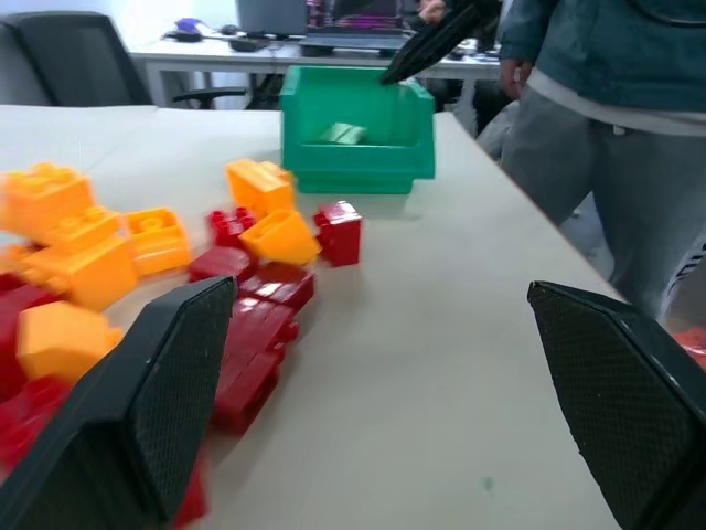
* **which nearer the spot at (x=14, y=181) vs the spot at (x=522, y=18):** the spot at (x=14, y=181)
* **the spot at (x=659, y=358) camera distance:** 6.5 centimetres
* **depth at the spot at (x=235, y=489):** 16.3 centimetres
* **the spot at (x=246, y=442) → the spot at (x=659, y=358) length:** 15.8 centimetres
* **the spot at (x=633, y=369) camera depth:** 6.8 centimetres
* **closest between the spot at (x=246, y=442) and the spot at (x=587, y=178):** the spot at (x=246, y=442)
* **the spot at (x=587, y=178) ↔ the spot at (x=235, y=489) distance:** 86.3 centimetres
